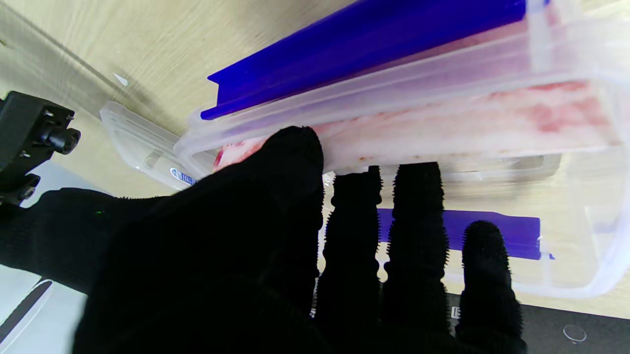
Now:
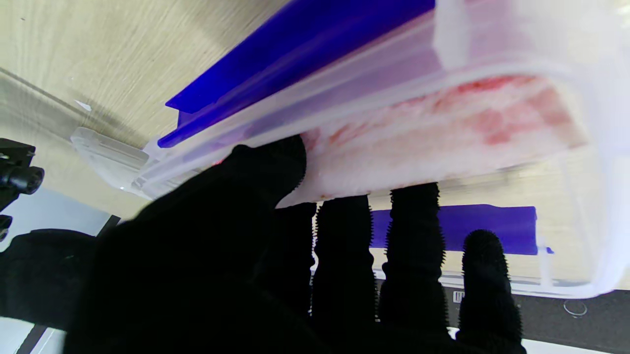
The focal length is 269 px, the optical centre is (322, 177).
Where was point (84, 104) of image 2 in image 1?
[122, 78]
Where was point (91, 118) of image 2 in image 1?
[124, 93]
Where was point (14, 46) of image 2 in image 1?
[68, 14]
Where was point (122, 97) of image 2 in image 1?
[162, 74]
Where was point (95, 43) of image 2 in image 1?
[151, 18]
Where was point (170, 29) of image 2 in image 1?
[229, 10]
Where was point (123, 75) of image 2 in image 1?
[169, 52]
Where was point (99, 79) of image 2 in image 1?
[144, 54]
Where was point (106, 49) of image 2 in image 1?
[160, 25]
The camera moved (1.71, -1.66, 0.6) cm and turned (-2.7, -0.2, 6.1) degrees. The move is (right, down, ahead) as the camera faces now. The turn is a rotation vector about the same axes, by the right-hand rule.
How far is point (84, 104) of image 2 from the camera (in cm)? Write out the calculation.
Same point in image 1: (122, 78)
Lens distortion: small
With the camera's turn undone = (122, 78) rotated by (2.7, 0.2, -6.1) degrees = (110, 86)
Shift in x = 110 − 84 = 26 px
Pixels from centre = 110 − 322 = -212 px
Depth = (focal length × move right − pixels from centre × move ahead) / shift = (269 × 1.71 − (-212) × 0.6) / 26 = (459.99 − (-127.2)) / 26 = 587.19 / 26 = 22.6 cm
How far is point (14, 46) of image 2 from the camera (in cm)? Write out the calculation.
Same point in image 1: (68, 14)
Lens distortion: too large to triangulate
Estimated depth ≈ 17.9 cm
